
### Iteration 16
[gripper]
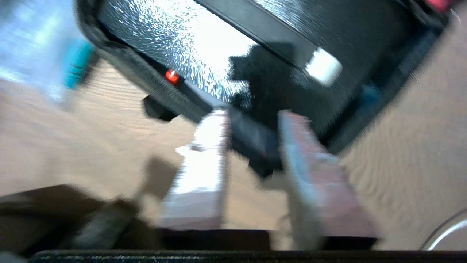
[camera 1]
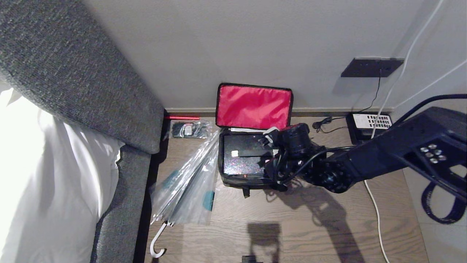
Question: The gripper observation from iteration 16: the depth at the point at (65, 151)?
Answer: 46.0 centimeters.

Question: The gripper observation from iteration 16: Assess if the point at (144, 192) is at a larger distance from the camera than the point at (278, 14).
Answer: Yes.


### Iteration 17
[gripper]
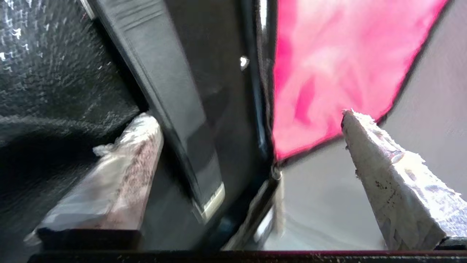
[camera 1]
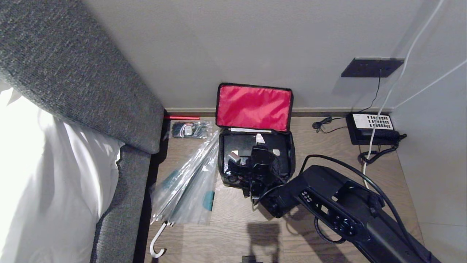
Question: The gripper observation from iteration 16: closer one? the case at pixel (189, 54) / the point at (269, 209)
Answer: The case at pixel (189, 54).

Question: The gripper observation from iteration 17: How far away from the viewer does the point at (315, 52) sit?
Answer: 23.2 centimeters.


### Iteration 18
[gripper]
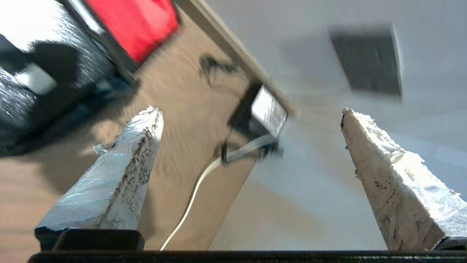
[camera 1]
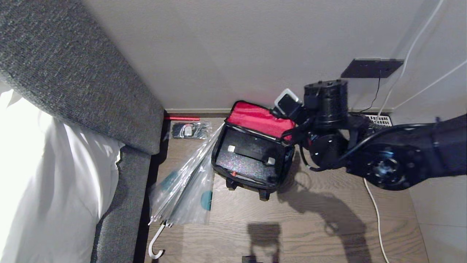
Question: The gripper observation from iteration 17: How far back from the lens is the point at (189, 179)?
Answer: 15.9 centimeters.

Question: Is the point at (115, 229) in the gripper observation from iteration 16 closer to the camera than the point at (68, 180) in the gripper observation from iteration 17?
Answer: No.

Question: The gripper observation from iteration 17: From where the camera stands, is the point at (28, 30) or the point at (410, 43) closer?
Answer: The point at (28, 30).

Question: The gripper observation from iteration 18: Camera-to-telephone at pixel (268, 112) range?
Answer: 76.4 centimeters.

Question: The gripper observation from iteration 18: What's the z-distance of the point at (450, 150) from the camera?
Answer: 51.7 centimeters.

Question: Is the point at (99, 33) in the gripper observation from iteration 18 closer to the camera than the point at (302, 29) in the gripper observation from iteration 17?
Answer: No.

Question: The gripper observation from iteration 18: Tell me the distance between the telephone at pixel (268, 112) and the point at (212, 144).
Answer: 20.8 centimeters.

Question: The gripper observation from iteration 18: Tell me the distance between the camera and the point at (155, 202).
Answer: 64.1 centimeters.

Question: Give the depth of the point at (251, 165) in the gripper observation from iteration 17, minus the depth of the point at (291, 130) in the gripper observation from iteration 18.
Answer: -61.0 centimeters.

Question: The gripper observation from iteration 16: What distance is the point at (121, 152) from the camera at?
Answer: 45.5 centimeters.

